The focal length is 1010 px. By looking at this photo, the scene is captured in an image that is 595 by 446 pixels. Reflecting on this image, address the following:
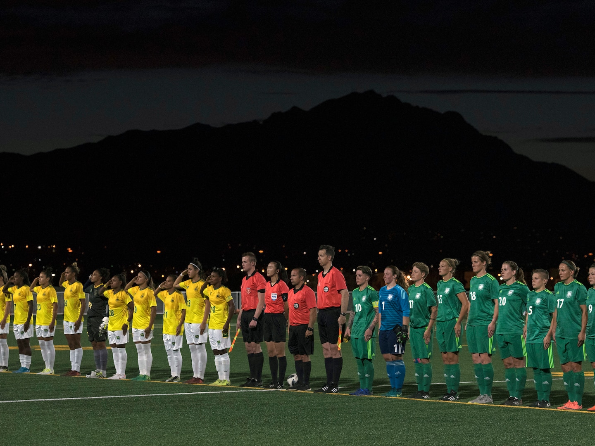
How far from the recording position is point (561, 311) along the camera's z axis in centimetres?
1302

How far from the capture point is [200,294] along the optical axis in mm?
16869

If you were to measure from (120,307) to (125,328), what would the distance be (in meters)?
0.39

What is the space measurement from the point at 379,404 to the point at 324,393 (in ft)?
5.33

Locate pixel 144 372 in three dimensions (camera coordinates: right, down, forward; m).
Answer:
(-2.61, 2.56, 17.33)

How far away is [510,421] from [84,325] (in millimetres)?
28722

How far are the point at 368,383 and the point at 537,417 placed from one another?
10.7 feet

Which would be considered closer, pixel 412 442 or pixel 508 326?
pixel 412 442

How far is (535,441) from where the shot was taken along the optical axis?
10.3m

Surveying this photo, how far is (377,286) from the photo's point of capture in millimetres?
75571

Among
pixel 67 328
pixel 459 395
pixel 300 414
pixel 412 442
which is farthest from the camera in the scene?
pixel 67 328

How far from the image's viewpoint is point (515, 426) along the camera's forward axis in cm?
1131

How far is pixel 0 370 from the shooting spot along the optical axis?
1915 centimetres

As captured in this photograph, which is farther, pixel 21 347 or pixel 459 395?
pixel 21 347

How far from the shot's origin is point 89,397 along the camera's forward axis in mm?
14438

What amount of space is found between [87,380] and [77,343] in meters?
1.40

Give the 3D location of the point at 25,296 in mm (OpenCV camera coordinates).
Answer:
(-5147, 1398, 19294)

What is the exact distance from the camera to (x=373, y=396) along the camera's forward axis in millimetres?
14378

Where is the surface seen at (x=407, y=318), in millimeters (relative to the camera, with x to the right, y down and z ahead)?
(1532, 1336, 14094)

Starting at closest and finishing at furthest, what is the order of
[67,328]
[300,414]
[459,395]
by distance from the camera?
[300,414] < [459,395] < [67,328]

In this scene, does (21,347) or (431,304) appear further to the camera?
(21,347)

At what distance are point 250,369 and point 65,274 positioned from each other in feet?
14.0

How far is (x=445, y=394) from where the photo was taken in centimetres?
1430
